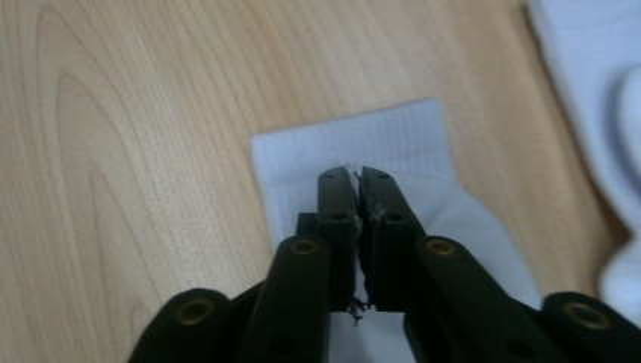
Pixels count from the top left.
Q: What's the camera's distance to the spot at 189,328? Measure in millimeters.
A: 53 millimeters.
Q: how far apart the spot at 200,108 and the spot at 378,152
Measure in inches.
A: 3 inches.
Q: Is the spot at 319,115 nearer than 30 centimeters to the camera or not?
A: Yes.
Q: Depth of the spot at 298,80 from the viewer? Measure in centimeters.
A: 13 centimeters.
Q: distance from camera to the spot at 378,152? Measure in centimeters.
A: 11 centimeters.
